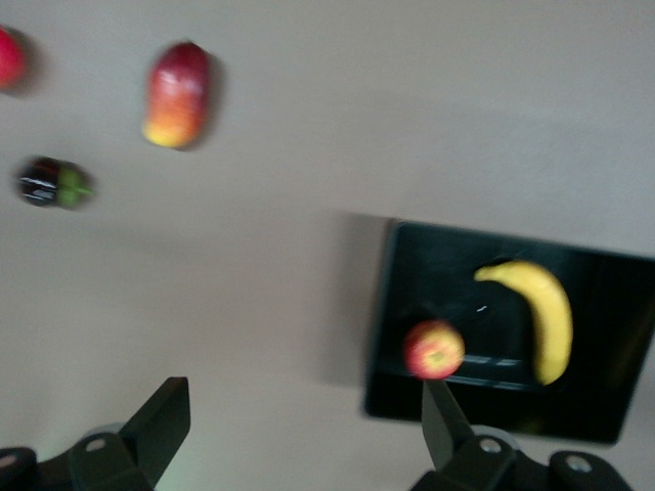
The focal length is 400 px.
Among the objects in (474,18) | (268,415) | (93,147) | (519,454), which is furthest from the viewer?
(268,415)

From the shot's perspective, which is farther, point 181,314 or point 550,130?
point 181,314

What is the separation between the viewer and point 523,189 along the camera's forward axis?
20.29 inches

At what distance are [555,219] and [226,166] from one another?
0.437 metres

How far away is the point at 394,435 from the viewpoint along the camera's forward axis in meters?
0.595

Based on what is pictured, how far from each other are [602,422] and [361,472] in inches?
13.46

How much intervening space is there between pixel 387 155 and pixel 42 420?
635mm

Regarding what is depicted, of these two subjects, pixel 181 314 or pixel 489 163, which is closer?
pixel 489 163

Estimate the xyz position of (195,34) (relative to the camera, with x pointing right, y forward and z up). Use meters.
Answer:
(-0.163, 0.475, 0.260)

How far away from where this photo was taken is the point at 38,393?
580 millimetres

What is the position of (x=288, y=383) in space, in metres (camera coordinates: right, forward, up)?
(-0.062, 0.577, -0.194)

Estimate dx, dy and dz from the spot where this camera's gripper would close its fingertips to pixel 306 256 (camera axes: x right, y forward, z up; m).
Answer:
(-0.022, 0.371, 0.054)

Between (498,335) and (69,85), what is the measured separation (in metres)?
0.652

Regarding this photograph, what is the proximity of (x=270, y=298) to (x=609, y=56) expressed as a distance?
524mm

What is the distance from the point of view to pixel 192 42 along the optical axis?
0.447 meters

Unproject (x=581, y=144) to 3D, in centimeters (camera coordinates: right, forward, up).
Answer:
(32.1, 50.3, 13.5)

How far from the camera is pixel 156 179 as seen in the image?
1.683 feet

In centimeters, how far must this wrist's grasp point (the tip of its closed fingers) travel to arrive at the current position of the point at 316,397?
44.5

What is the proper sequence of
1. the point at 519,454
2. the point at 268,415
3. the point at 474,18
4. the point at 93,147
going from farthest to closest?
the point at 268,415 → the point at 93,147 → the point at 474,18 → the point at 519,454

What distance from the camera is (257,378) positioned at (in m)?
0.575

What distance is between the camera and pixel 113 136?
50.1 cm

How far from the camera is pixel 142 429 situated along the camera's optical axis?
0.377 feet

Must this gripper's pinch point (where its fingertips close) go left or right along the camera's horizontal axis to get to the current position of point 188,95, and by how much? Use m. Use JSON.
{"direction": "left", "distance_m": 0.150}

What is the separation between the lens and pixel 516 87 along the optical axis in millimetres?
488

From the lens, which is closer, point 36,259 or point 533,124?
point 533,124

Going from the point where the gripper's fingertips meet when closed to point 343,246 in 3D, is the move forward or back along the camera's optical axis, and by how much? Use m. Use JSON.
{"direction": "forward", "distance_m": 0.368}

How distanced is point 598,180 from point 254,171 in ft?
1.467
